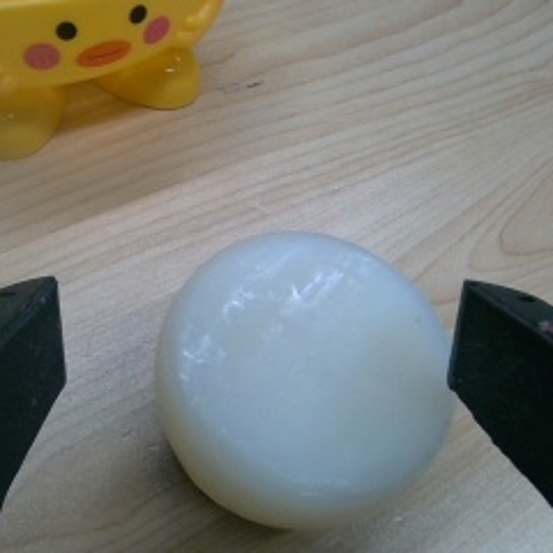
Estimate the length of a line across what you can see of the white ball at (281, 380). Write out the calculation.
Physical size ≈ 6.2 cm
Opposite edges: (157, 380), (443, 380)
Apparent size = 443 - 157 = 286 px
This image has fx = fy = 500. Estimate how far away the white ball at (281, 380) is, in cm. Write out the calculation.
Depth = focal length · physical size / apparent size = 500 · 6.2 / 286 = 10.8 cm
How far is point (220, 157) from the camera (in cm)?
18.1
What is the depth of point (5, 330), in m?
0.075
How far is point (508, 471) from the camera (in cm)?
13.0
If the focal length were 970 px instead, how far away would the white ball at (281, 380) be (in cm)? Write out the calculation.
Depth = focal length · physical size / apparent size = 970 · 6.2 / 286 = 21.0 cm
